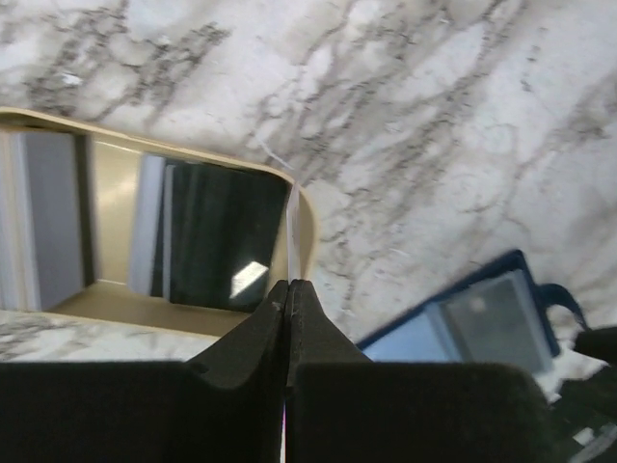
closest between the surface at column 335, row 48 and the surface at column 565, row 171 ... surface at column 335, row 48
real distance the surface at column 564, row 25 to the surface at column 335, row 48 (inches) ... 6.4
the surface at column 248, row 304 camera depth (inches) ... 10.5
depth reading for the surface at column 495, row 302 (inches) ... 11.7
